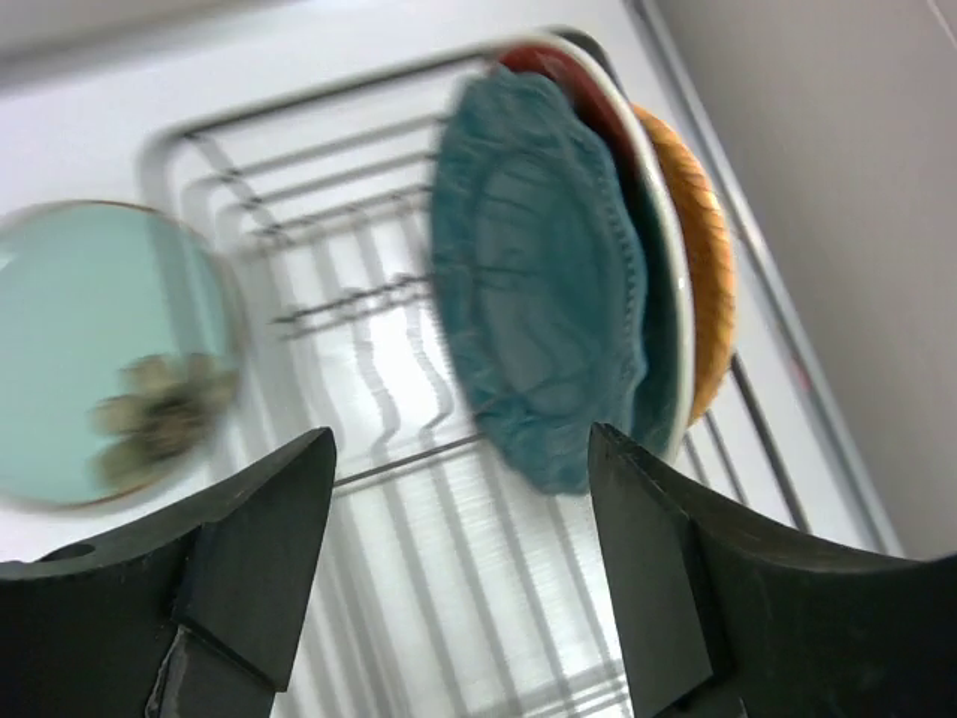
Input: Is the teal plate @ (536, 250) more than 9cm distant from the gripper fingertips along a straight line? Reply YES or NO.
Output: YES
Input: left or right: which way does the teal plate @ (536, 250) go to reach the orange woven-look plate @ (706, 232)?
Output: right
